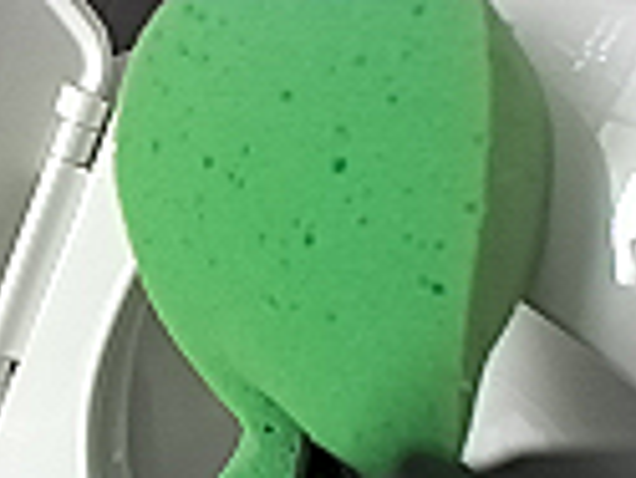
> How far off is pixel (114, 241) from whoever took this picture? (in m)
Approximately 0.236 m.
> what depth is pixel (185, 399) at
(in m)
Maybe 0.308 m.
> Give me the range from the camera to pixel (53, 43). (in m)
I'd say 0.233 m.
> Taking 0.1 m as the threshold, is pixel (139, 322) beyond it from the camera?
yes
